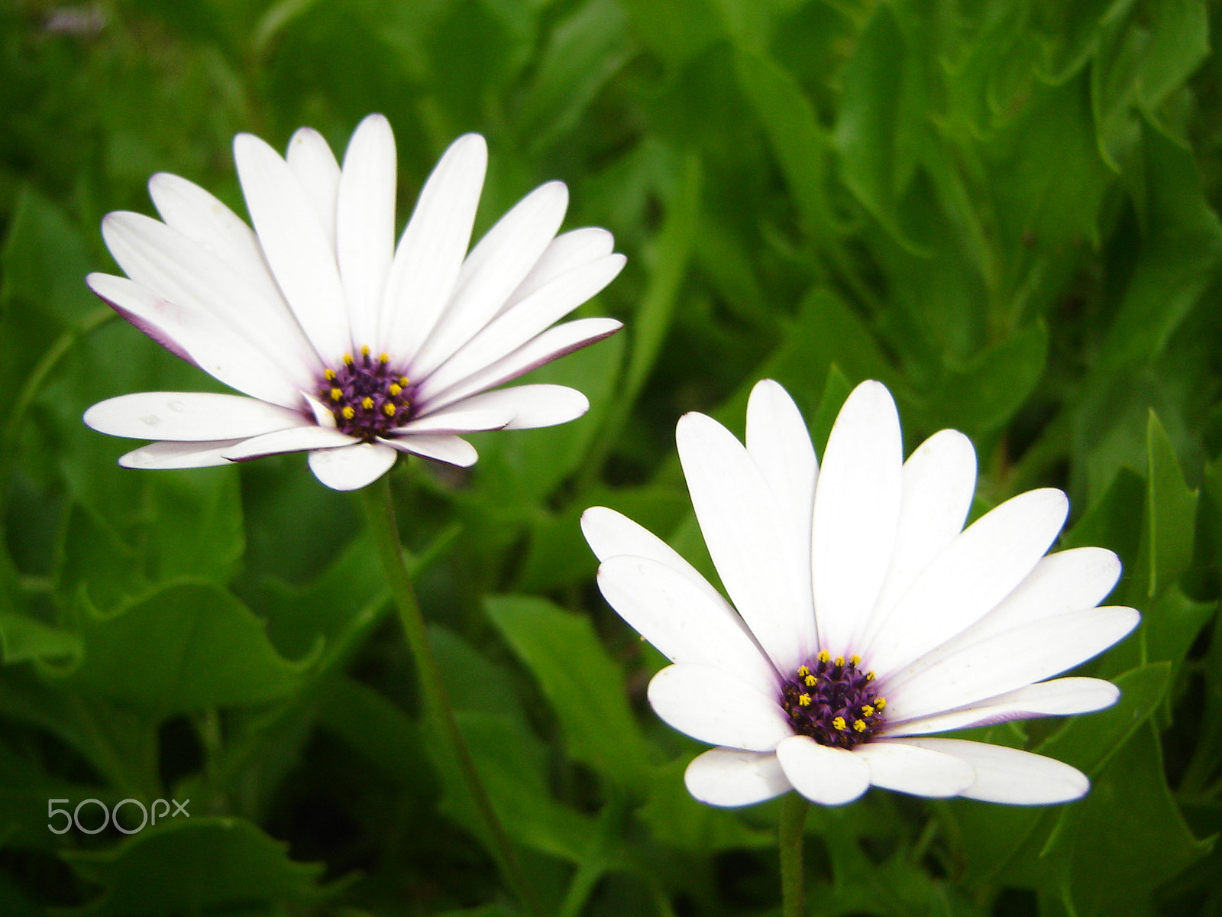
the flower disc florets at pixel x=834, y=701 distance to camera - 0.18 m
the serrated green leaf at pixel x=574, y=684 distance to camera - 0.23 m
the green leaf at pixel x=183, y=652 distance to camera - 0.21 m
